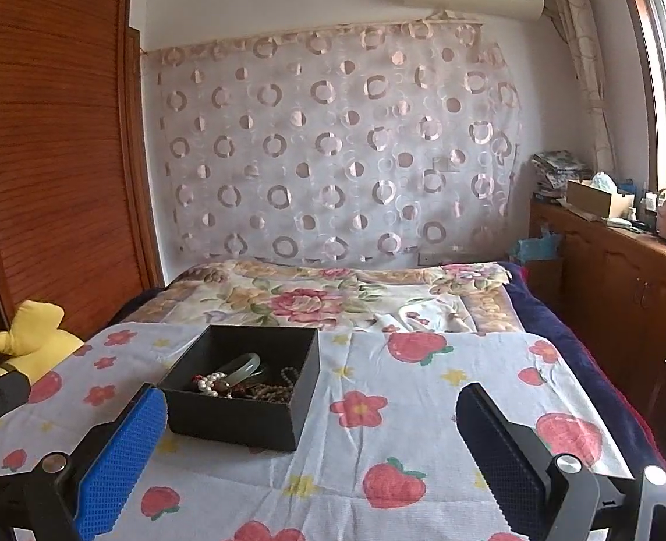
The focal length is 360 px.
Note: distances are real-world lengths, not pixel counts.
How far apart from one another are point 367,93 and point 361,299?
4.383ft

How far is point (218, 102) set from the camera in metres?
2.004

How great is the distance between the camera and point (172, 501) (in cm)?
21.8

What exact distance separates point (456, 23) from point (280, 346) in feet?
7.375

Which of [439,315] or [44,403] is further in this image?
[439,315]

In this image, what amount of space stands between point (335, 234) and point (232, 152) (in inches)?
32.74

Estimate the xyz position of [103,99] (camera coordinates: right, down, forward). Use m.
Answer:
(-0.831, -0.648, 1.018)

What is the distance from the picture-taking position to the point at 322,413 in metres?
0.328

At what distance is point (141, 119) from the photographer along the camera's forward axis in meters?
1.999

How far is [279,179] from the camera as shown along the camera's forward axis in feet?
7.023

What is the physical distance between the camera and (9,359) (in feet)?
1.740

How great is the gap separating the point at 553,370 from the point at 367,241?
1.898m

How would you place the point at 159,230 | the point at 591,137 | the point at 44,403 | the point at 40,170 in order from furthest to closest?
the point at 159,230
the point at 591,137
the point at 40,170
the point at 44,403

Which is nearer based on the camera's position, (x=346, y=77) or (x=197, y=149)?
(x=346, y=77)

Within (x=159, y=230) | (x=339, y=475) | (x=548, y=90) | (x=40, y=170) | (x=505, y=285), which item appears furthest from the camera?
(x=159, y=230)

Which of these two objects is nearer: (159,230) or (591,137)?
(591,137)

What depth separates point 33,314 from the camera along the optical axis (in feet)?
1.832

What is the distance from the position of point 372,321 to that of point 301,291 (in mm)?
356

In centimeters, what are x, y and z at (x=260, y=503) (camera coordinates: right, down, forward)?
(-5.3, 17.5, 22.6)

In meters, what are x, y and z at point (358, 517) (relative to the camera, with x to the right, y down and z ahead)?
(0.021, 0.176, 0.212)

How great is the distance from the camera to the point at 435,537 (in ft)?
0.618

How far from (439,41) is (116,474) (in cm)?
234.3

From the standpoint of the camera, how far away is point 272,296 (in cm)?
130.4
